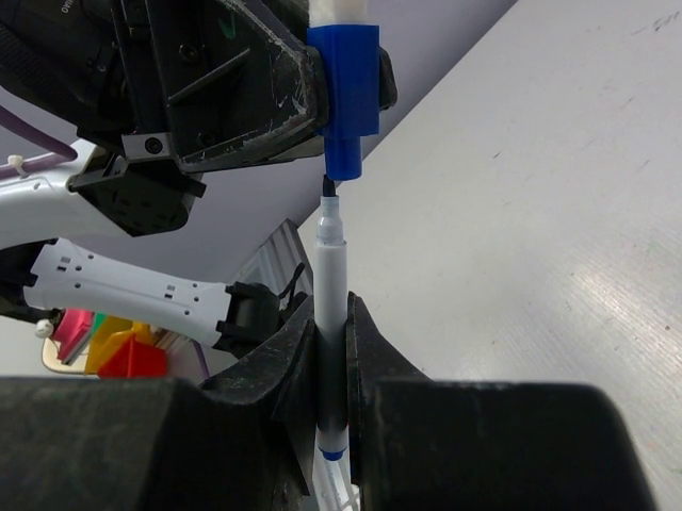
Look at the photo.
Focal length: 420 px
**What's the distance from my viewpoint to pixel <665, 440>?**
29.7 cm

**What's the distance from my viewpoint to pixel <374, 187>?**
66.8 cm

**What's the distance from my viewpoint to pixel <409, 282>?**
53.0 cm

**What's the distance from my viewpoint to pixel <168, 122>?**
14.7 cm

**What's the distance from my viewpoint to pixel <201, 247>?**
78.3 cm

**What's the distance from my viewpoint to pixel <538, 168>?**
47.7 cm

